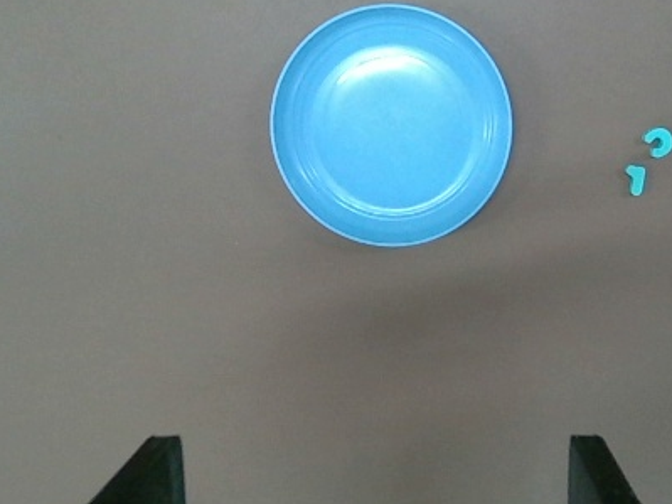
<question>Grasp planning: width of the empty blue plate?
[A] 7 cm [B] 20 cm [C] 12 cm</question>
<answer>B</answer>
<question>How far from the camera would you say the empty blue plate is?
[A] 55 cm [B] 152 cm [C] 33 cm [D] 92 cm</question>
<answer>A</answer>
